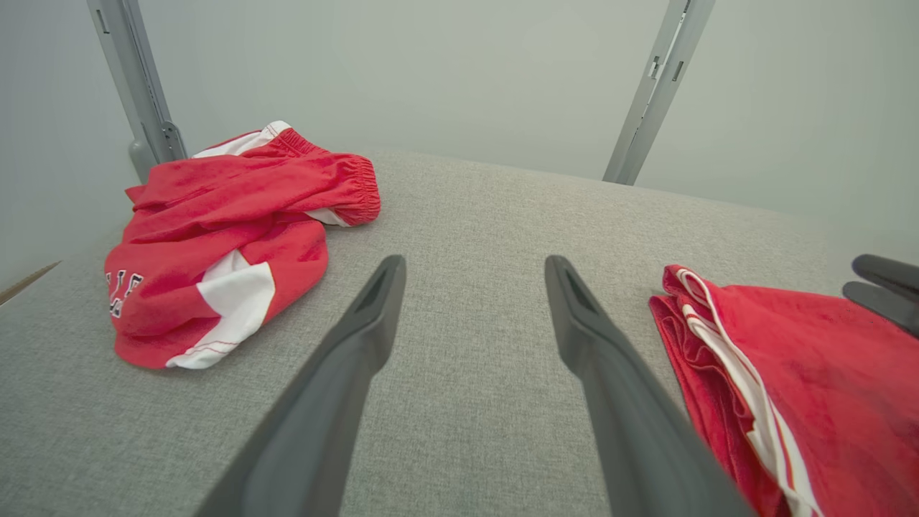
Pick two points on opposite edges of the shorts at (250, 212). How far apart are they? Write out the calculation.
Actual span ≈ 18.0 cm
Edges: (112, 323), (328, 151)
Apparent span = √((328 − 112)² + (323 − 151)²) = 276 px
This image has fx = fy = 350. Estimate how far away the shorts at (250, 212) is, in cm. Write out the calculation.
Depth = focal length × actual span / apparent span = 350 × 18.0 / 276 = 22.8 cm
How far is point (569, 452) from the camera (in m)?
0.177
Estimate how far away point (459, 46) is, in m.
0.643
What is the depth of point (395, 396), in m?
0.188
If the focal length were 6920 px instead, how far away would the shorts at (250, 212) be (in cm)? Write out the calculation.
Depth = focal length × actual span / apparent span = 6920 × 18.0 / 276 = 451.3 cm
